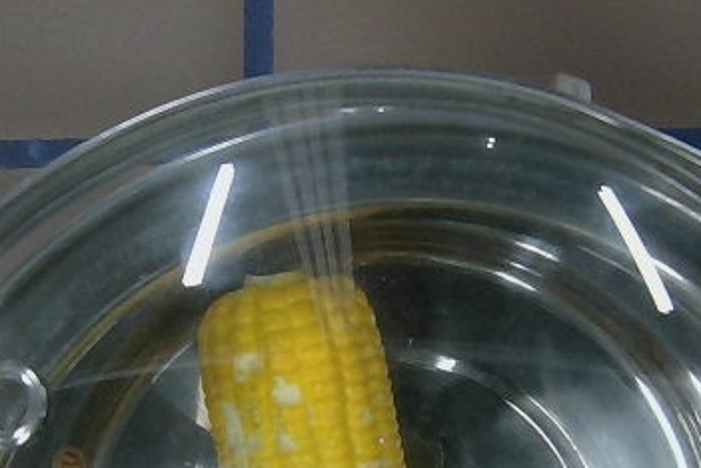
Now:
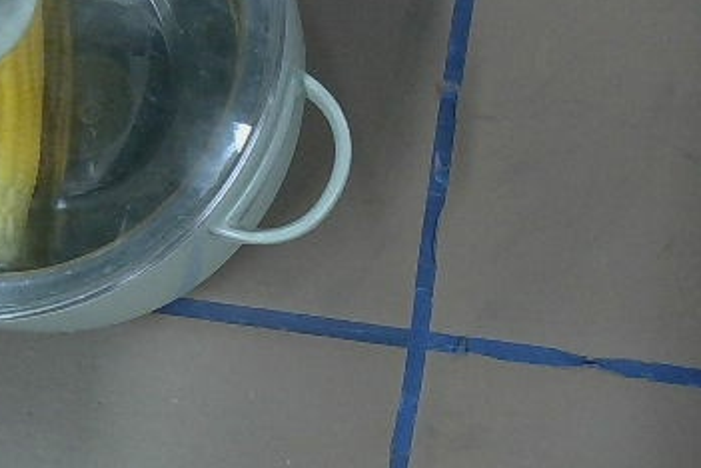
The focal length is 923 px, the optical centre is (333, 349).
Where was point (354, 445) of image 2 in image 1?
out of view
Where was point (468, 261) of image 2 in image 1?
out of view
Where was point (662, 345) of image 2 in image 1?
out of view
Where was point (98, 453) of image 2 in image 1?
out of view
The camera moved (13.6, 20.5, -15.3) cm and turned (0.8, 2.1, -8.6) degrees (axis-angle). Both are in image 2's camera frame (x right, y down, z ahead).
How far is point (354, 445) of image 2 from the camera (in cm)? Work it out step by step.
In image 1: out of view, so can't triangulate
Depth by eye ≈ 48.7 cm
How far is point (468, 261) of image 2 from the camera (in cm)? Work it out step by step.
In image 1: out of view, so can't triangulate
Depth by eye ≈ 48.4 cm
